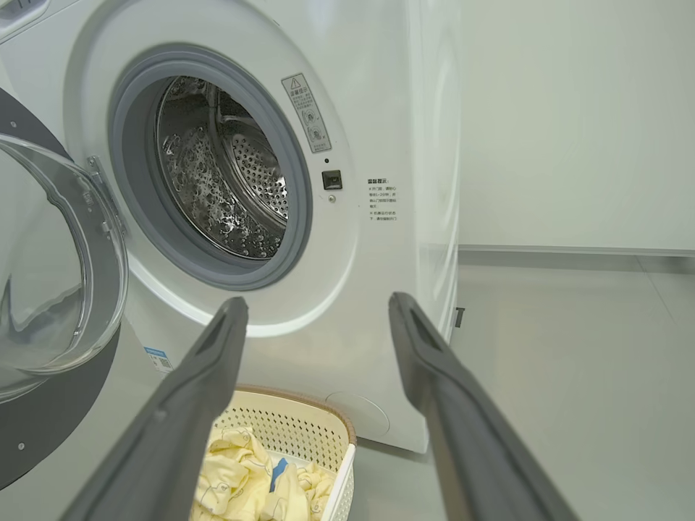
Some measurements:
Operator: For this image, is the camera closer to the basket at (292, 428) or not, when compared with point (665, 293)? (Y/N)
Robot: Y.
Operator: For this image, is the camera closer to point (384, 478) or not, when compared with point (407, 246)? (Y/N)
Robot: N.
Operator: For this image, is the camera closer to point (680, 194) or not, when compared with point (319, 307)? (Y/N)
Robot: N.
Operator: For this image, is the camera closer to point (433, 257) or not, when compared with point (331, 462)? (Y/N)
Robot: Y.
